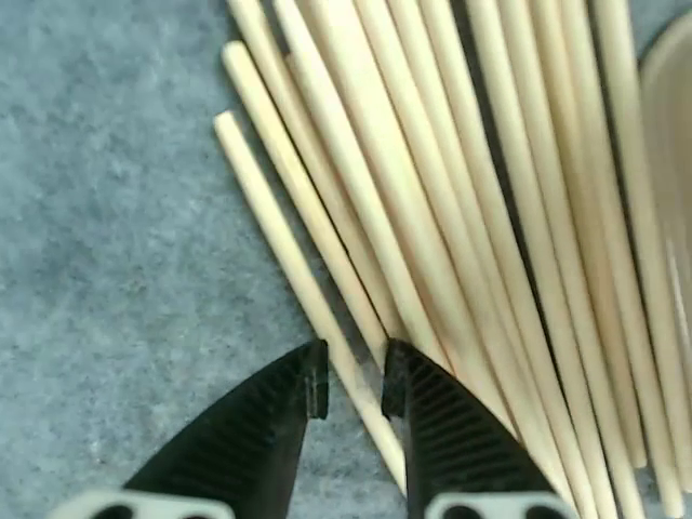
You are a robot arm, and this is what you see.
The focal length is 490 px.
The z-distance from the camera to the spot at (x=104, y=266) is 116 millimeters.
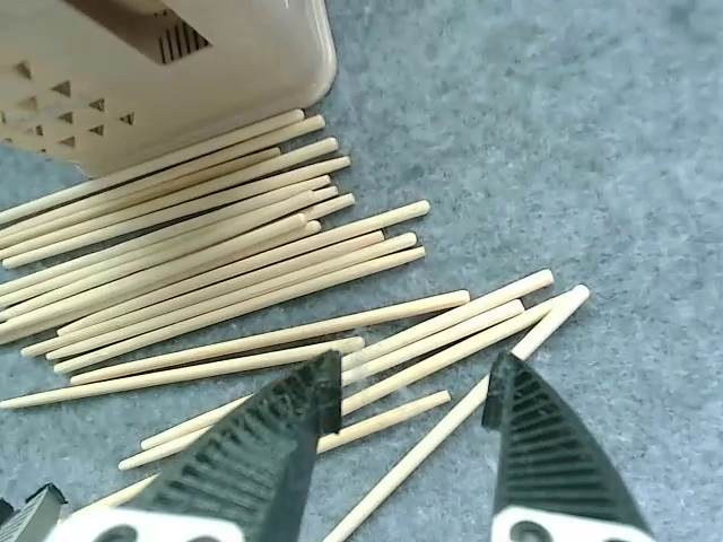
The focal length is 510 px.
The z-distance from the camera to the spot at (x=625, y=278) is 184 millimeters.
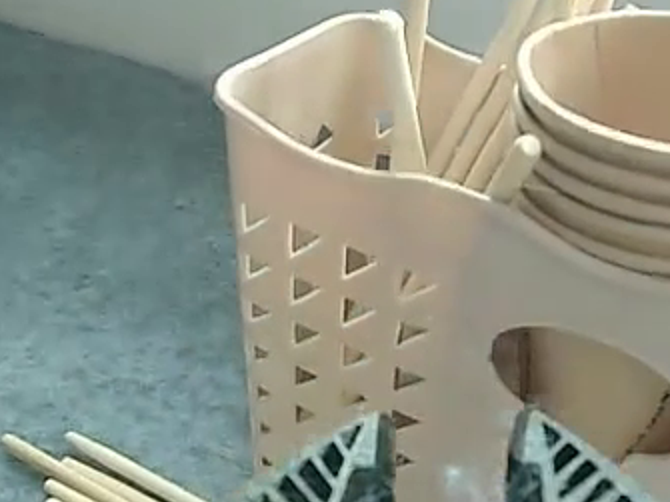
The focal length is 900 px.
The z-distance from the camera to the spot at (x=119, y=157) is 502 millimeters.
